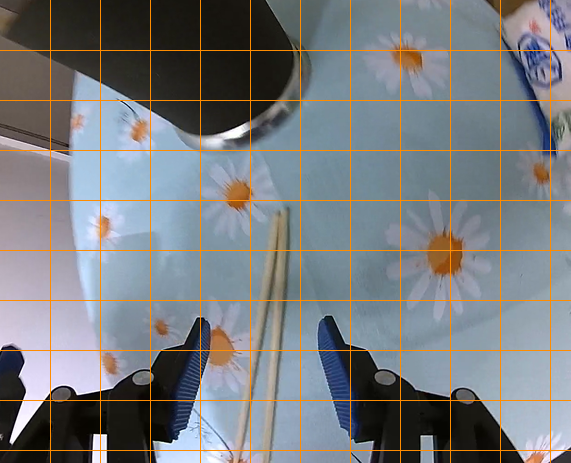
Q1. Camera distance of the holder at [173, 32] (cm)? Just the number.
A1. 9.2

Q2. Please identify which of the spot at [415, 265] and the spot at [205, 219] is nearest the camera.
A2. spot at [415, 265]

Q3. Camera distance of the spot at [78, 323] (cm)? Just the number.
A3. 106.9

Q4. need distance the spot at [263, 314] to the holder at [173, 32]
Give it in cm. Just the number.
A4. 16.2

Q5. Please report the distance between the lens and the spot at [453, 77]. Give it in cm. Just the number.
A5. 14.6

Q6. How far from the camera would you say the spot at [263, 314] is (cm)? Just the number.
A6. 17.0

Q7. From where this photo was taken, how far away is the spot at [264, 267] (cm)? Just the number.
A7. 17.4

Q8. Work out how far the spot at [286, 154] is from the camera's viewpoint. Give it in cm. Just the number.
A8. 17.8

